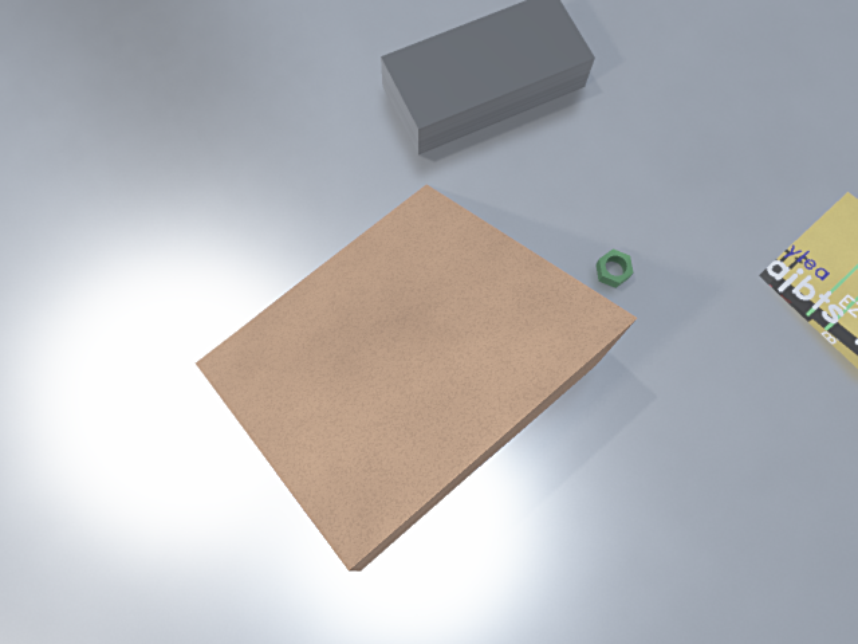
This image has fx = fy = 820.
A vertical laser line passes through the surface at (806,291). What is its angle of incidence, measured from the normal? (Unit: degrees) 8
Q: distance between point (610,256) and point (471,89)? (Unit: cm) 9
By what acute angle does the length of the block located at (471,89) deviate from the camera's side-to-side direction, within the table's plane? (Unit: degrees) 25
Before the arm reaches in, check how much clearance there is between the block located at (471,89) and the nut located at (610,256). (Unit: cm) 7
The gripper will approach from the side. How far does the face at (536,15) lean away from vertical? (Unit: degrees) 90
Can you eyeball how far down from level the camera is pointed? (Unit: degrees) 73
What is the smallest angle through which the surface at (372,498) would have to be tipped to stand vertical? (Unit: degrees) 59
